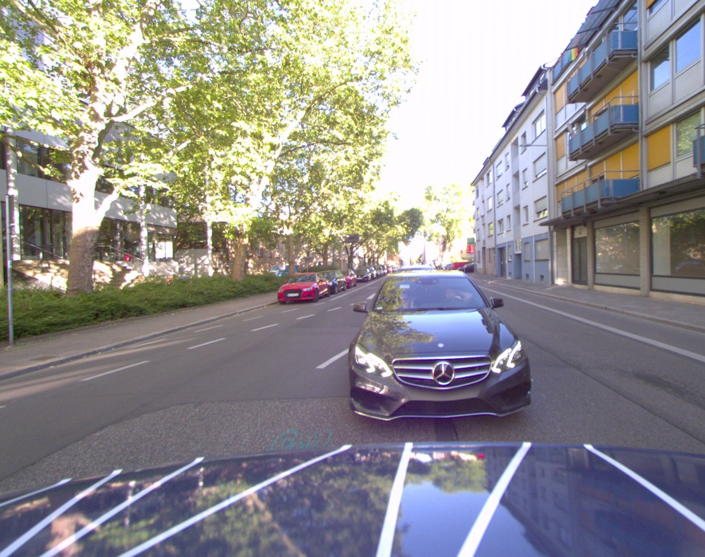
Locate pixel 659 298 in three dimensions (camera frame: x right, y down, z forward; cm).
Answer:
(1087, 73, 1063)

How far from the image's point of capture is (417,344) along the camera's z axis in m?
3.62

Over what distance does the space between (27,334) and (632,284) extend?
18.6 m

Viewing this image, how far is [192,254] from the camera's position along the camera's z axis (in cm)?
4455

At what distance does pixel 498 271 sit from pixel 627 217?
73.1 feet

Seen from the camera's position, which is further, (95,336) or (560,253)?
(560,253)

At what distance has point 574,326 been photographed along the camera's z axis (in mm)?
8387

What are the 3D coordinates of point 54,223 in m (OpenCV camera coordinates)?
(-17.59, -3.43, 24.56)

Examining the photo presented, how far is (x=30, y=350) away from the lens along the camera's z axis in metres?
9.09

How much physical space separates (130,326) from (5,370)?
431 centimetres

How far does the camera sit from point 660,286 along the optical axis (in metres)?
10.7

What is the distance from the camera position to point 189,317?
44.9 ft

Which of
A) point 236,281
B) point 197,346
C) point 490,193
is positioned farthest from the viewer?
point 490,193

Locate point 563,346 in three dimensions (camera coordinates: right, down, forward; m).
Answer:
(4.31, 1.37, 6.46)

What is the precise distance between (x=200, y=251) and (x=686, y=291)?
44.7 metres

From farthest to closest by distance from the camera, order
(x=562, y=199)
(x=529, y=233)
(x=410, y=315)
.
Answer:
(x=529, y=233) > (x=562, y=199) > (x=410, y=315)

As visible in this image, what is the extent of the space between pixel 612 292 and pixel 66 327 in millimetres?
18705

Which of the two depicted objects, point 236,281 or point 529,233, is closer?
point 236,281

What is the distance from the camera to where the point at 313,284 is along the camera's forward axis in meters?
17.3

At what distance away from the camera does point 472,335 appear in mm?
3652

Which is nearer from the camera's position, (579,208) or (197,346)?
(197,346)

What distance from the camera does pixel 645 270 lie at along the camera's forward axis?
11.3m

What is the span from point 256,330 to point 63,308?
4877 mm
